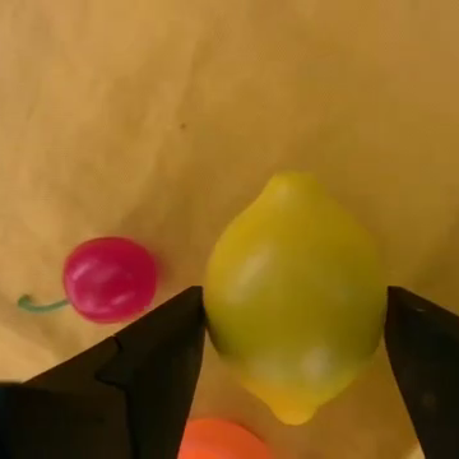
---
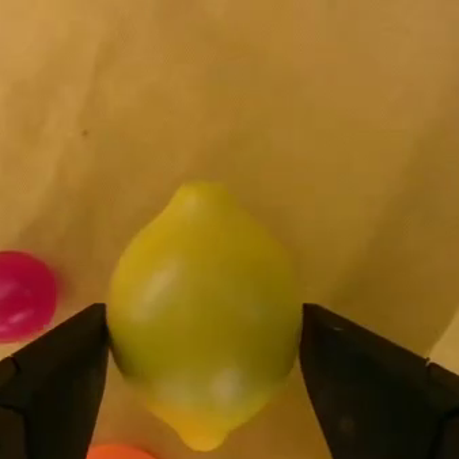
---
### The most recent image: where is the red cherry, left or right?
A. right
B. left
B.

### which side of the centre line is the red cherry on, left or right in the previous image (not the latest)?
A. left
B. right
A.

